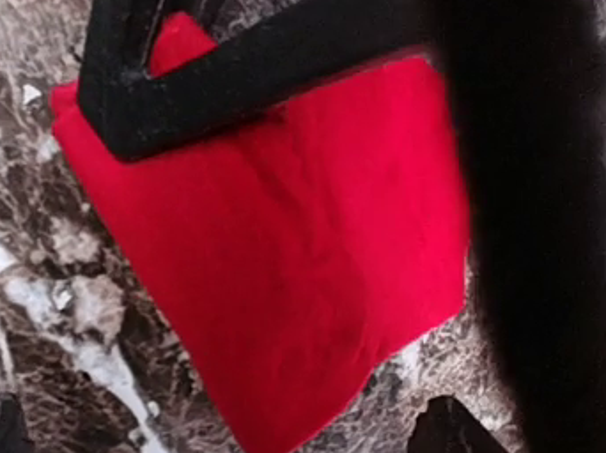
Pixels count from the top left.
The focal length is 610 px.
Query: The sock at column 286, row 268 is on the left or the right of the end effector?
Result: right
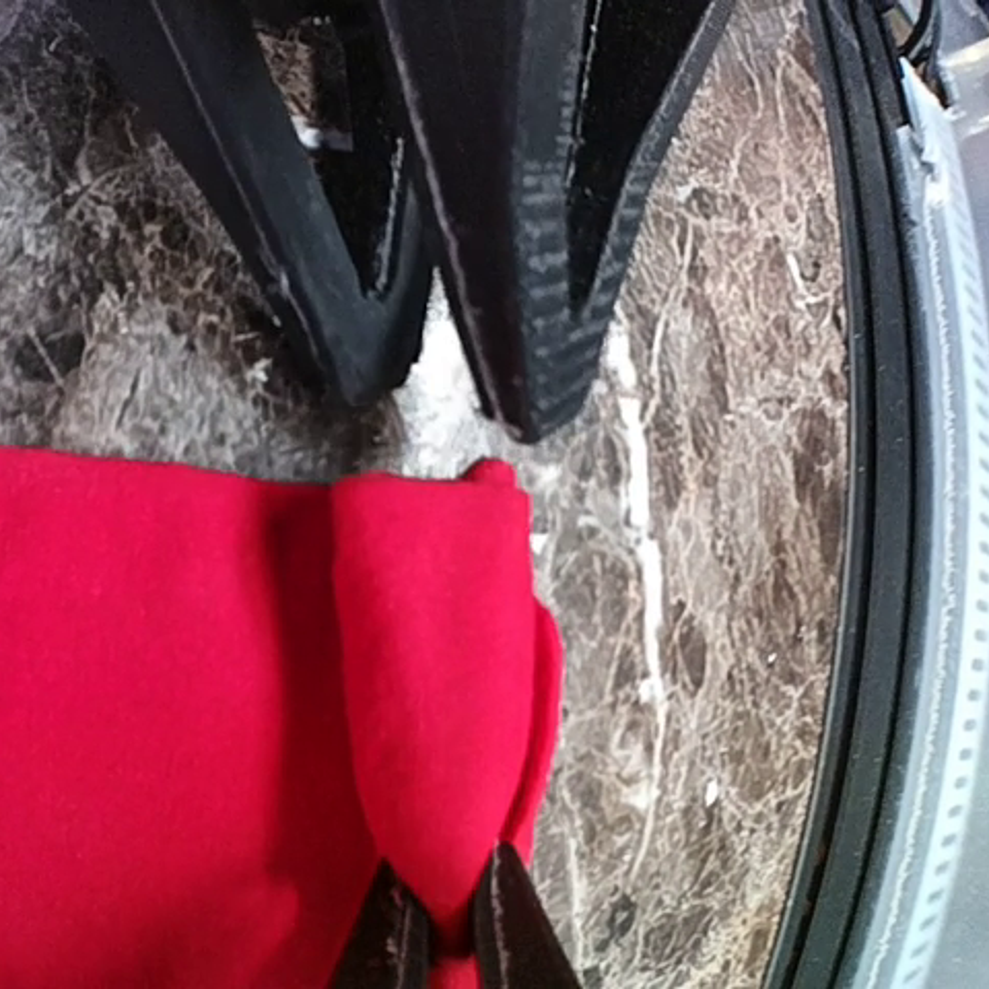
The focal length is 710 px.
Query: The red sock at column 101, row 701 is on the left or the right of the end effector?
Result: left
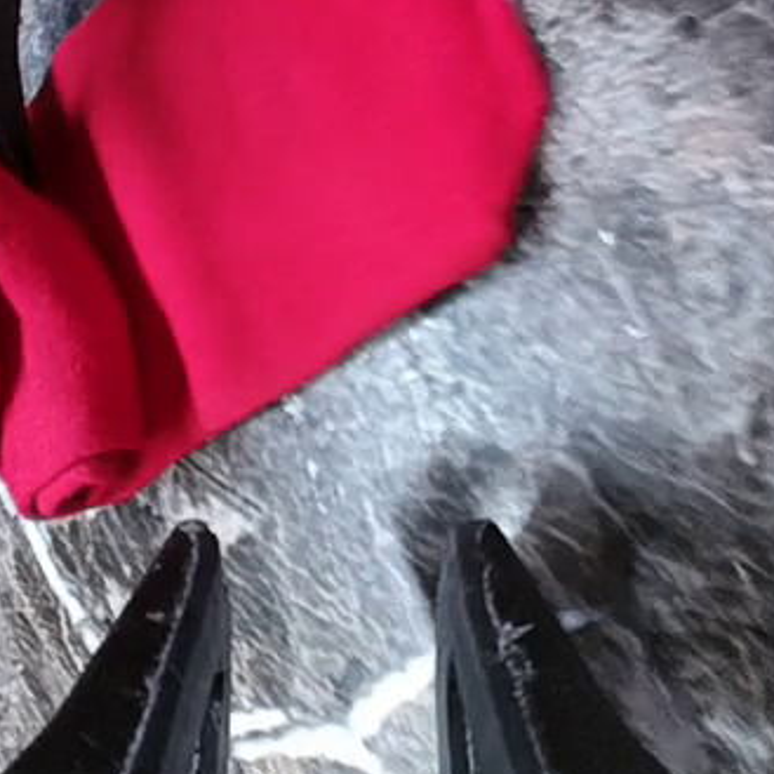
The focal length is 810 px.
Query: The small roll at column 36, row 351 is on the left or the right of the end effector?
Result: left
